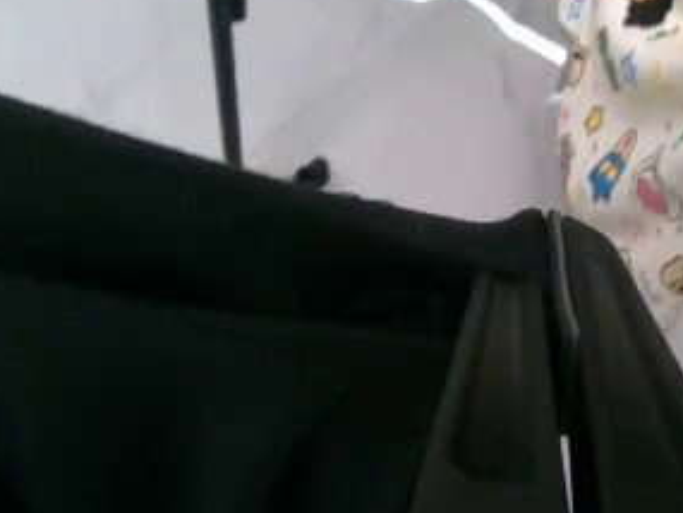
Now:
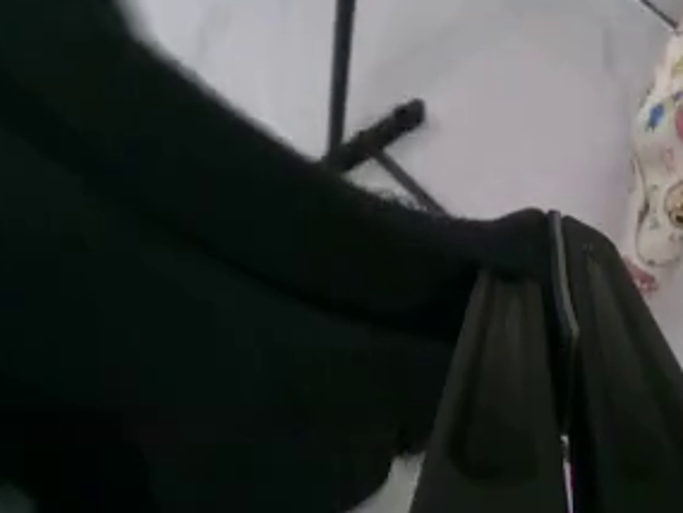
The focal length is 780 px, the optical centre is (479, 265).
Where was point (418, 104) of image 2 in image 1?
[321, 163]
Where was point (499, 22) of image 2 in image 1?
[391, 70]
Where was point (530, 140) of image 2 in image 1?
[439, 185]
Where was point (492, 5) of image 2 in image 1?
[381, 54]
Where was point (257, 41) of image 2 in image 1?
[141, 124]
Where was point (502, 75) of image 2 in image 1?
[401, 123]
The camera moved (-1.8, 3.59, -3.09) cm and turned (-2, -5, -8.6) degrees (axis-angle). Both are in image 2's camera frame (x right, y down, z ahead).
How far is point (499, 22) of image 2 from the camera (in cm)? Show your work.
Match in image 1: (391, 70)
Lens distortion: small
With the camera's turn undone = (391, 70) rotated by (2, 5, 8.6) degrees = (491, 36)
Disparity in y = 36 - 22 = 14 px
Pixels from centre = 36 - 265 = -229 px
Depth = (focal length × move down - pixels from centre × move ahead) / disparity = (780 × 3.59 - (-229) × (-3.09)) / 14 = (2800.2 - 707.61) / 14 = 2092.59 / 14 = 149.5 cm
